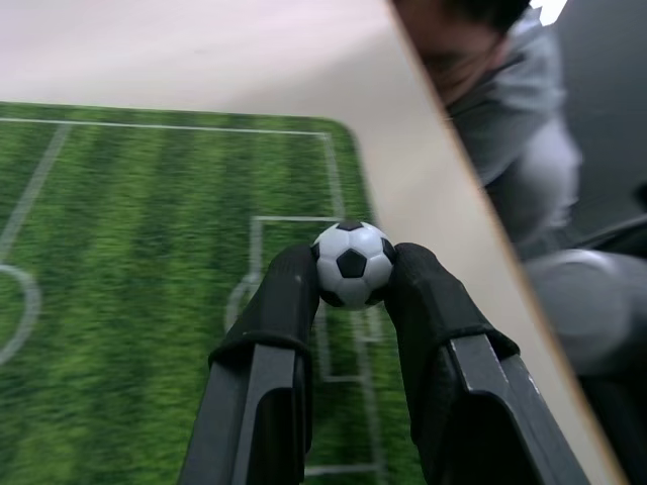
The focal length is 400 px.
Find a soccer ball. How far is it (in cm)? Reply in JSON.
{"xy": [354, 253], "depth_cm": 9.2}
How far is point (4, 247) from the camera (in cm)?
12.3
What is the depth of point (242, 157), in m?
0.15
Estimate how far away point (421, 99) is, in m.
0.19
